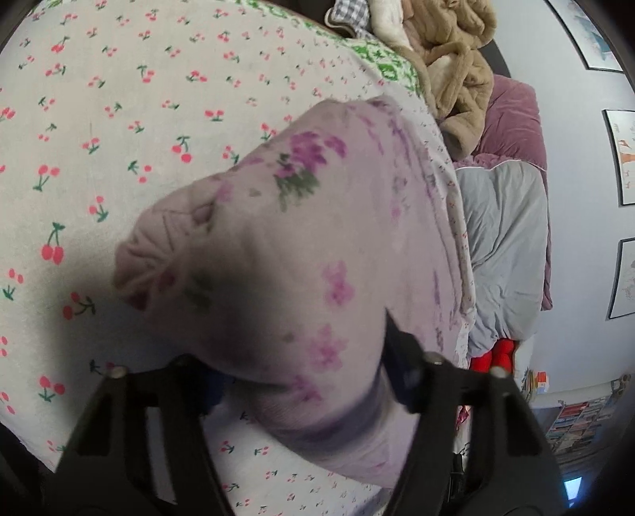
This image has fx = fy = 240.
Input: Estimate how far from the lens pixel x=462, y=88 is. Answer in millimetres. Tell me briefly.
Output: The range from the camera to pixel x=462, y=88 is 519 millimetres.
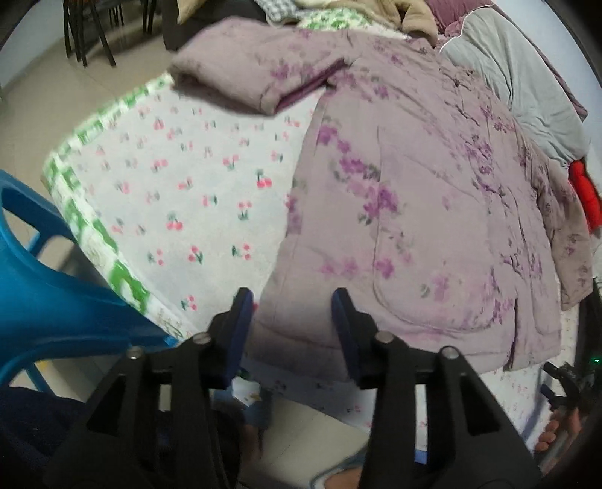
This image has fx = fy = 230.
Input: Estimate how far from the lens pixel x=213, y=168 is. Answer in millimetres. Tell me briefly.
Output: The range from the camera to pixel x=213, y=168 is 177 millimetres.
